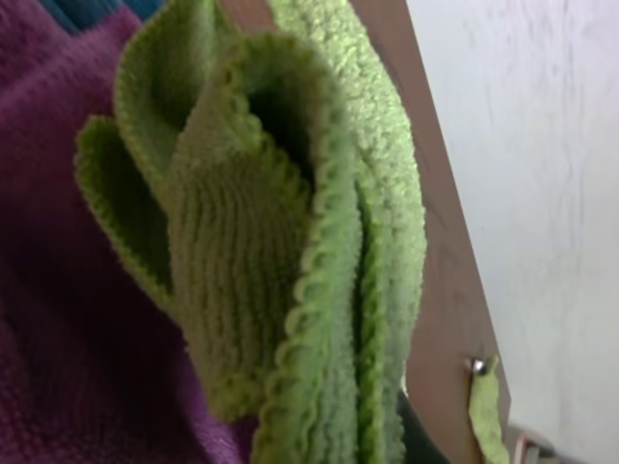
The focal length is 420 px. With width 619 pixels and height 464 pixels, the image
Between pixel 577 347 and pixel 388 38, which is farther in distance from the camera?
pixel 577 347

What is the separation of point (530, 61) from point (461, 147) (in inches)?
5.48

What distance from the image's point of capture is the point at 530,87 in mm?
456

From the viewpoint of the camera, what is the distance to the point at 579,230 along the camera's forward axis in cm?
58.9

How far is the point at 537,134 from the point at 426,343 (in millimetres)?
296

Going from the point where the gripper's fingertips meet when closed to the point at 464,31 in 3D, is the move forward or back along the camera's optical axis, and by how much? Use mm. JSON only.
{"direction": "forward", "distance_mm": 341}

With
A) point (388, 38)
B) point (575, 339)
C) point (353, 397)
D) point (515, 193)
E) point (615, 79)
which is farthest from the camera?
point (575, 339)

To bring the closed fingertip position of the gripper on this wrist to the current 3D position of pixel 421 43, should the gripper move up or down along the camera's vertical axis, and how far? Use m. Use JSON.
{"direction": "up", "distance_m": 0.245}

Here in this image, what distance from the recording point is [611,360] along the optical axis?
2.713 ft

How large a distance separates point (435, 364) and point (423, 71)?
14.80 inches

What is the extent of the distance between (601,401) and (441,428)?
0.677 metres

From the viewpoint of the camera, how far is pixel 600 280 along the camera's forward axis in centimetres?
65.5

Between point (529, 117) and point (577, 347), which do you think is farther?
point (577, 347)

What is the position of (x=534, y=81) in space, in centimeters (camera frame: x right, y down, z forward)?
(25.3, -16.9, 45.0)

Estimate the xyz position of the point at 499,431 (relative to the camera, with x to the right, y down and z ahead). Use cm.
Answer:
(38.7, 40.6, 81.8)

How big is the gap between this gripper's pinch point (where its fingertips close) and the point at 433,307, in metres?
0.476

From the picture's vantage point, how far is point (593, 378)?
2.980ft

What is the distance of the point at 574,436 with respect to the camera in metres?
1.220

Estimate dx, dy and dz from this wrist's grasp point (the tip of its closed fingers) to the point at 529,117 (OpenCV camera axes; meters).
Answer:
(0.259, -0.172, 0.390)

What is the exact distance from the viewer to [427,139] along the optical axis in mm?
482

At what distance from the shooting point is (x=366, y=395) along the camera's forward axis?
7.3cm

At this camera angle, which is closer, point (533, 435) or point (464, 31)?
point (464, 31)

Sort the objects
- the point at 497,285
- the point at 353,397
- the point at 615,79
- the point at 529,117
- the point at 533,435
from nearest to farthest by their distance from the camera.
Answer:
the point at 353,397
the point at 615,79
the point at 529,117
the point at 497,285
the point at 533,435

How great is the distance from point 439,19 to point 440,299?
1.127ft

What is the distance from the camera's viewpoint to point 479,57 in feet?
1.480

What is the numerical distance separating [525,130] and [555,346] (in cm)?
57.7

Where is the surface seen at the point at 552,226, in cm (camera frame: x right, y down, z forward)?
(36.6, -0.9, 60.2)
